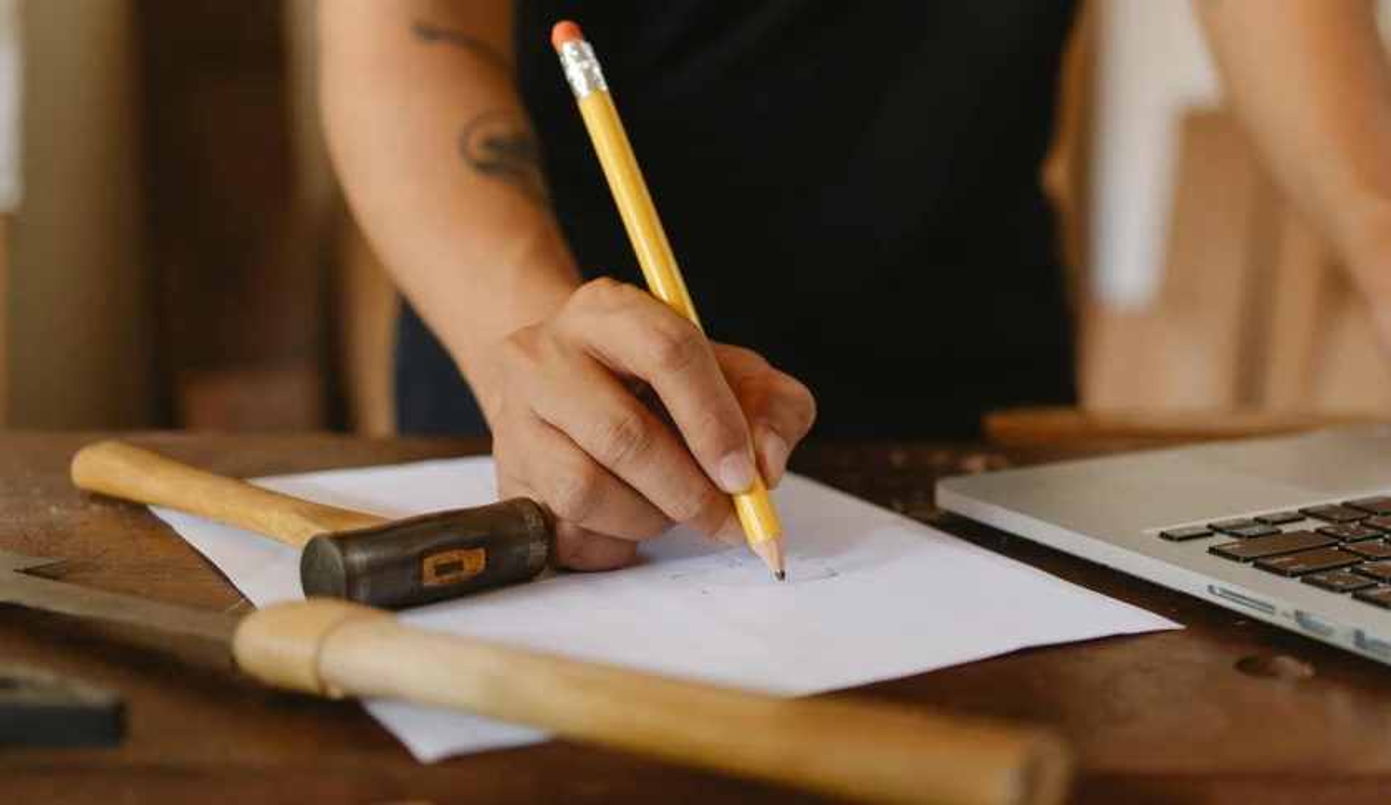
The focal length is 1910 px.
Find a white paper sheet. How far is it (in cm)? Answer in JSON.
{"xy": [702, 600], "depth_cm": 52.0}
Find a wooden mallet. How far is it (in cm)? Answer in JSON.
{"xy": [340, 532], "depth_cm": 50.0}
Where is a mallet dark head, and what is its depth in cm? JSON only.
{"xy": [429, 557], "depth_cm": 49.8}
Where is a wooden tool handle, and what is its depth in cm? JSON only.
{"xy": [207, 496], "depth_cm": 57.9}
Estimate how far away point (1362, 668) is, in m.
0.483
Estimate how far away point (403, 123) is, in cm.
68.0
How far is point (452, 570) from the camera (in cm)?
50.5
